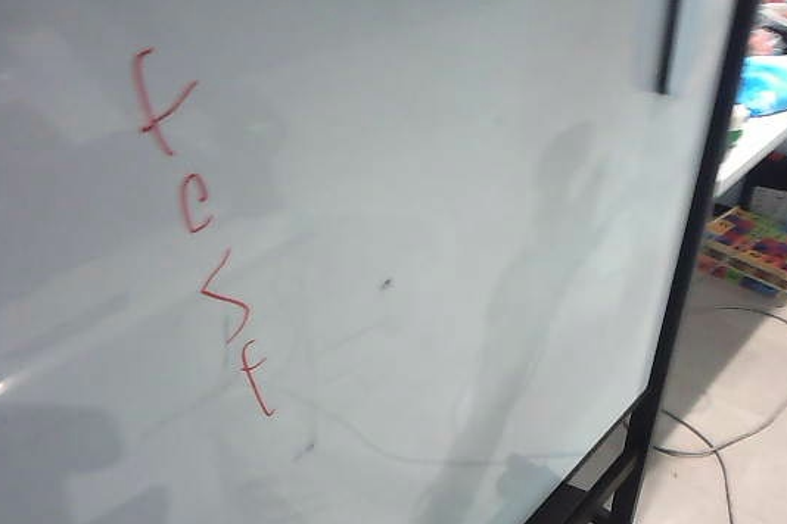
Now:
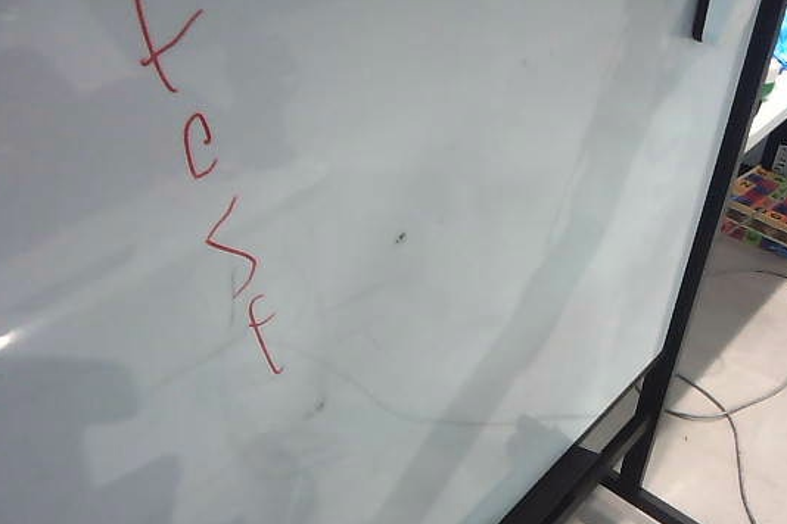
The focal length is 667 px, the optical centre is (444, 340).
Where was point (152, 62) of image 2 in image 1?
[151, 129]
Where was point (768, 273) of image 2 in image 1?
[750, 310]
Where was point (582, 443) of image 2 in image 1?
[571, 481]
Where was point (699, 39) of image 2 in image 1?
[664, 93]
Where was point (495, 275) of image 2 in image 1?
[479, 317]
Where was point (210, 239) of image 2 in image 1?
[205, 289]
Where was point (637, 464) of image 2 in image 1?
[627, 501]
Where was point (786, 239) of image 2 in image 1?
[766, 277]
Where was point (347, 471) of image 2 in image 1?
[336, 512]
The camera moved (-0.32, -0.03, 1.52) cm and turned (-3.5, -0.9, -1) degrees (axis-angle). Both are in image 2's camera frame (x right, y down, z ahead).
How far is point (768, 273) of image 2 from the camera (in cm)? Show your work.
In image 1: (750, 310)
Lens distortion: small
With the camera's turn undone = (750, 310) rotated by (3.5, 0.9, 1) degrees = (765, 274)
Shift in x = 765 - 768 = -3 px, too small to triangulate
Estimated depth ≈ 199.8 cm
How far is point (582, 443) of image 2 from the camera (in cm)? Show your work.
In image 1: (571, 481)
Lens distortion: small
With the camera's turn undone = (571, 481) rotated by (3.5, 0.9, 1) degrees = (578, 442)
Shift in x = 578 - 582 = -4 px, too small to triangulate
Estimated depth ≈ 92.6 cm
